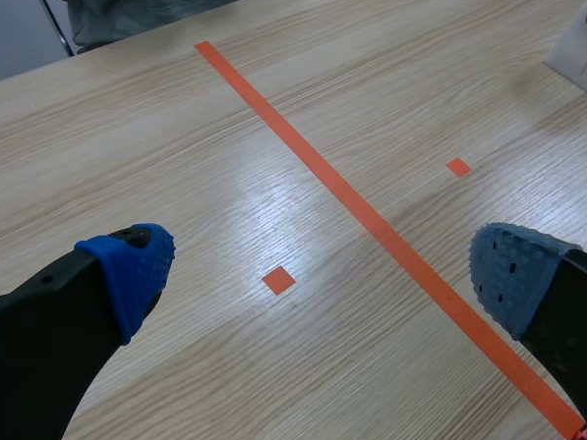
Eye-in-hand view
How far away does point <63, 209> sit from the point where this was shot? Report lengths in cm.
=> 34.6cm.
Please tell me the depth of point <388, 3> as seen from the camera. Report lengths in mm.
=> 550mm.
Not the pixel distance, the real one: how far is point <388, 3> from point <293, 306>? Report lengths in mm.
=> 471mm.
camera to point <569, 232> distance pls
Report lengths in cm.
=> 34.8cm.
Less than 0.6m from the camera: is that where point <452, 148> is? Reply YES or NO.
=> YES.
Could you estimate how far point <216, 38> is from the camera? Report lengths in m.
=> 0.493m.
